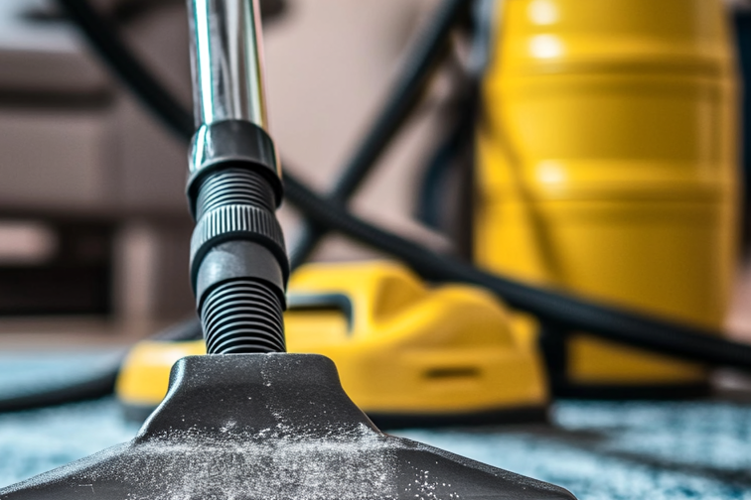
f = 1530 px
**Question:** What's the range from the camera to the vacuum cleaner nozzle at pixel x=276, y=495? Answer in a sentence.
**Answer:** The vacuum cleaner nozzle at pixel x=276, y=495 has a depth from the camera of 661 mm.

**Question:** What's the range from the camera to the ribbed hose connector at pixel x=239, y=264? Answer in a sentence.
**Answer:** The ribbed hose connector at pixel x=239, y=264 has a depth from the camera of 742 mm.

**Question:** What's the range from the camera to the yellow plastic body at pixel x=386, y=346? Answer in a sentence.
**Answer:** The yellow plastic body at pixel x=386, y=346 has a depth from the camera of 1182 mm.

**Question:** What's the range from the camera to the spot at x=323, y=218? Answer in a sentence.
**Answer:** The spot at x=323, y=218 has a depth from the camera of 1401 mm.

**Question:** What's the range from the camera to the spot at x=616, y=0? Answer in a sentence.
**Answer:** The spot at x=616, y=0 has a depth from the camera of 1507 mm.

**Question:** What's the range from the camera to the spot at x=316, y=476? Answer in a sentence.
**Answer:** The spot at x=316, y=476 has a depth from the camera of 669 mm.

